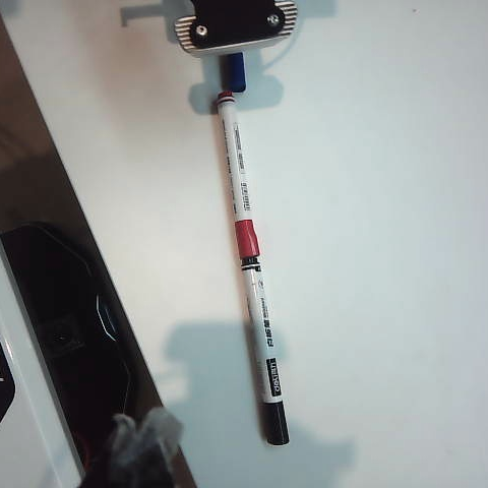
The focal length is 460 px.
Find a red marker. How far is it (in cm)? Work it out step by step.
Pixel: (247, 238)
Edges: (226, 91), (278, 444)
Apparent size = √((278 − 226)² + (444 − 91)²) = 357 px
Physical size ≈ 29.0 cm
Distance from the camera = focal length × physical size / apparent size = 460 × 29.0 / 357 = 37.4 cm
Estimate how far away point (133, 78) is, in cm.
41.3
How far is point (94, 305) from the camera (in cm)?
100.8
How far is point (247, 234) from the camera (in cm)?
38.0
